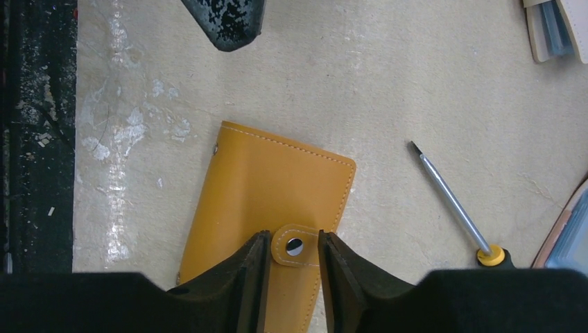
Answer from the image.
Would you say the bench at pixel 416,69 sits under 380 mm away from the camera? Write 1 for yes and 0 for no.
1
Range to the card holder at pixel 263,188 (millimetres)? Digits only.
152
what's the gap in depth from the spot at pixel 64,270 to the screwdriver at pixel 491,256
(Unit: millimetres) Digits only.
37
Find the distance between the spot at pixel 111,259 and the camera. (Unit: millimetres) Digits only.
166
